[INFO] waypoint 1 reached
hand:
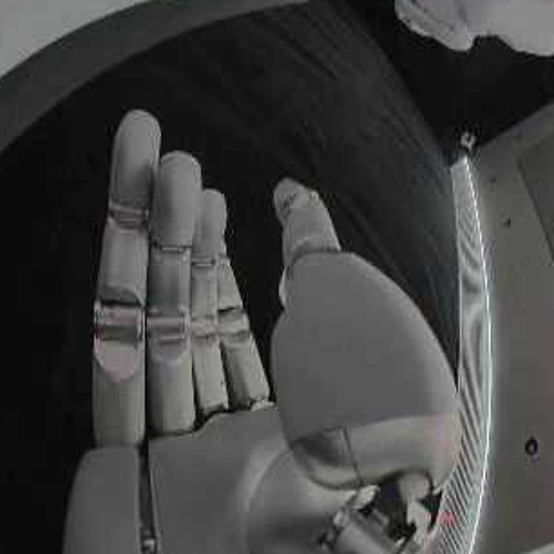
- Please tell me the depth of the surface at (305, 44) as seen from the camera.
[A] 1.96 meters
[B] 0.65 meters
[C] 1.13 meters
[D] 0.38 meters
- C
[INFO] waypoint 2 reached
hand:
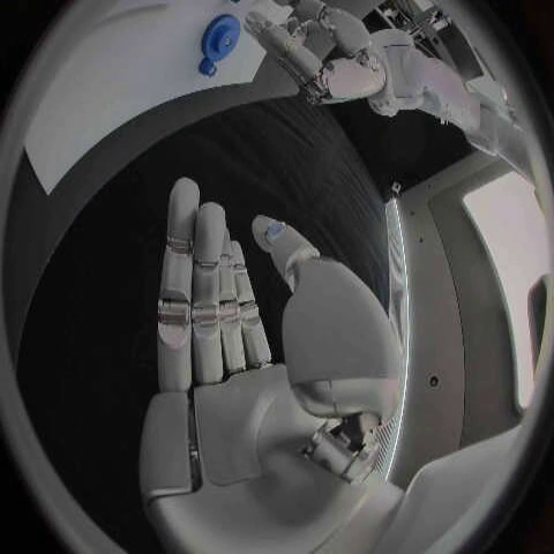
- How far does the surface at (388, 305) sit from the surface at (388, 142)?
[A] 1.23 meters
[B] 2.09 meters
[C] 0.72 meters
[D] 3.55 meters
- B
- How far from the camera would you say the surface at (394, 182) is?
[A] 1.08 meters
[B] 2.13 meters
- B
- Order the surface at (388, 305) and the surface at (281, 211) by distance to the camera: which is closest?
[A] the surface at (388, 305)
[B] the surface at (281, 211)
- B
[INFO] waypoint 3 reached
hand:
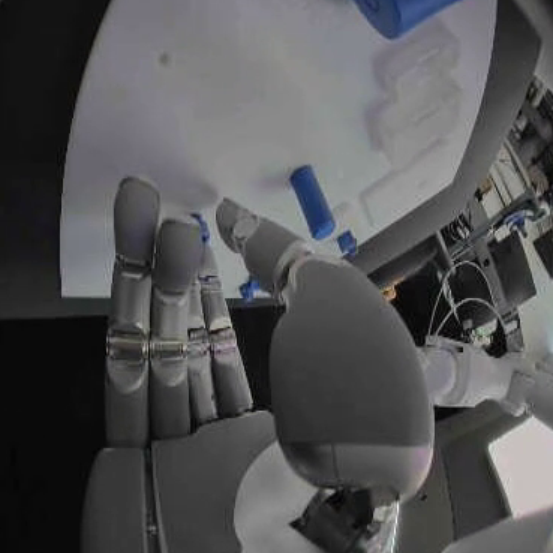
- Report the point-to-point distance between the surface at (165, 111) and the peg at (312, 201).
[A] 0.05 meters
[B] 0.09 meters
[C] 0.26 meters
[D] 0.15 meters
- B
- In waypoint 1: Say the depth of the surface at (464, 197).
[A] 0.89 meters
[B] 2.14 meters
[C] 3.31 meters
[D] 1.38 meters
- B
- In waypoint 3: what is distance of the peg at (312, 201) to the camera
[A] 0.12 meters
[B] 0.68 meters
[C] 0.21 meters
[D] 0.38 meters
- A
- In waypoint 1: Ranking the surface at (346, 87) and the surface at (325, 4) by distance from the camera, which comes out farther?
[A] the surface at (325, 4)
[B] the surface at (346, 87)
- A
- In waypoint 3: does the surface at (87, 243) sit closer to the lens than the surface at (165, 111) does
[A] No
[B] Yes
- A
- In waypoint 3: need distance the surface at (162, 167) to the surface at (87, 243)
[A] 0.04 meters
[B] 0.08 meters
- B
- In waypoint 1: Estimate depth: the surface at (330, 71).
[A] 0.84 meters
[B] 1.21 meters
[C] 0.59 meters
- B
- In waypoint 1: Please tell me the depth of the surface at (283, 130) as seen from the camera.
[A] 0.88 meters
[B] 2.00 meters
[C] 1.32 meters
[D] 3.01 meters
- A
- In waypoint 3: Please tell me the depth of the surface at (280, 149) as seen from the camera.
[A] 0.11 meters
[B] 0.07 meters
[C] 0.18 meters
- A
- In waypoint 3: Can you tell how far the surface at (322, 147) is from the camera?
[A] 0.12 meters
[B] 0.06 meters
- A
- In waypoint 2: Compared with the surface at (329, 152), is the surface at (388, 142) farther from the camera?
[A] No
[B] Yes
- B
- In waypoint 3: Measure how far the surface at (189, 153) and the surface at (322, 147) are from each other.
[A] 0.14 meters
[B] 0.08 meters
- B
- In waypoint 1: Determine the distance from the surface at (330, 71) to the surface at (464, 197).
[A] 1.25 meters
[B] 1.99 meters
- B
